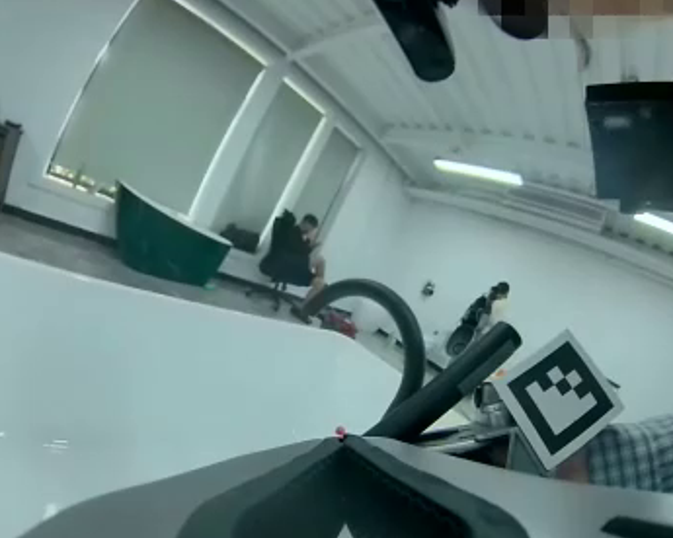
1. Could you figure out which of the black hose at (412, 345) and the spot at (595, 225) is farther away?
The spot at (595, 225)
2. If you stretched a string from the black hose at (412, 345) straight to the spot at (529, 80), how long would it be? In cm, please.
Roughly 297.1 centimetres
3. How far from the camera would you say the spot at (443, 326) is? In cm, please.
Roughly 446.1 centimetres
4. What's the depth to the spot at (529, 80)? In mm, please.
Roughly 2096 millimetres
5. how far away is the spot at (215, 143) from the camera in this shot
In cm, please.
Roughly 322.3 centimetres
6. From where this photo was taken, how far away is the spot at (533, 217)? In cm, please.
Roughly 364.2 centimetres
